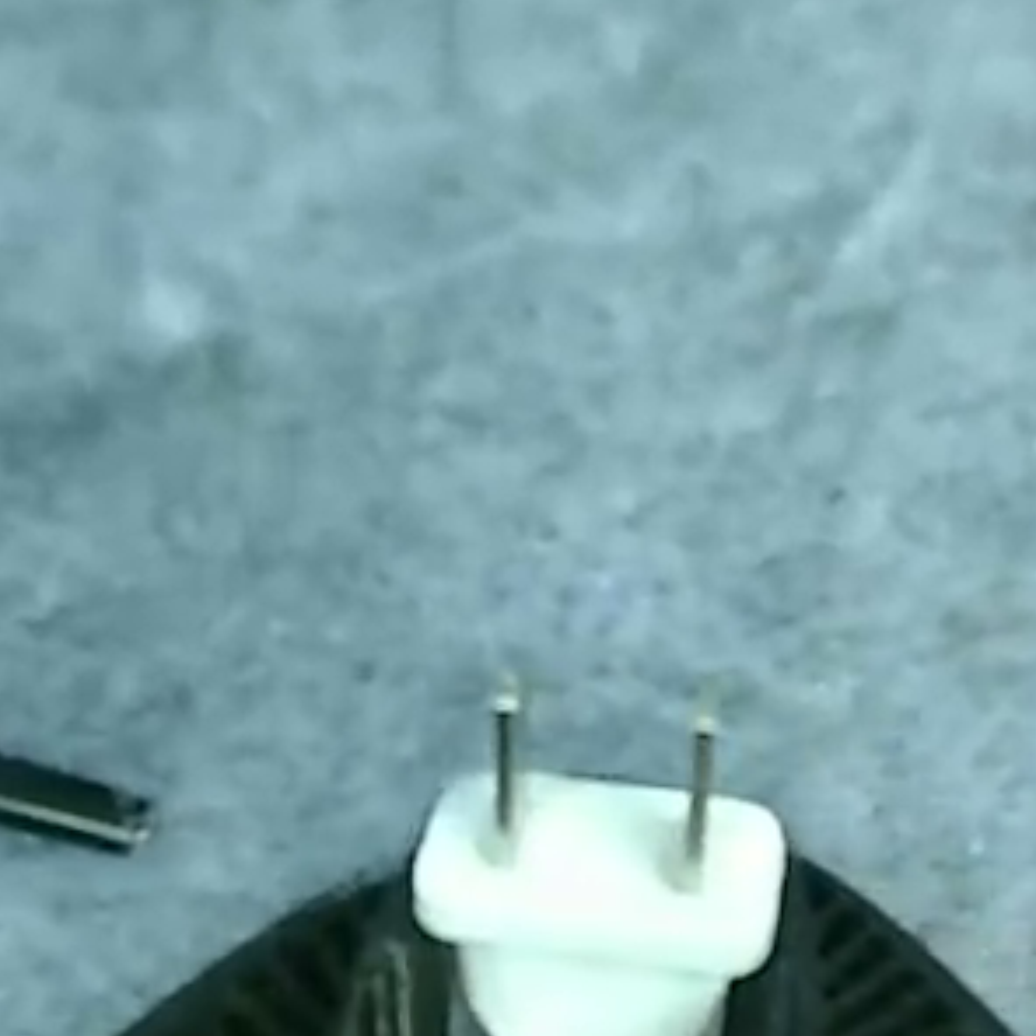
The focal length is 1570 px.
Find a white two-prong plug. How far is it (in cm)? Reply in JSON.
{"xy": [607, 908], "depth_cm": 10.6}
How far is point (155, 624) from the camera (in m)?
0.10
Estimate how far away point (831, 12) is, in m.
0.09
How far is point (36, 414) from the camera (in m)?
0.10
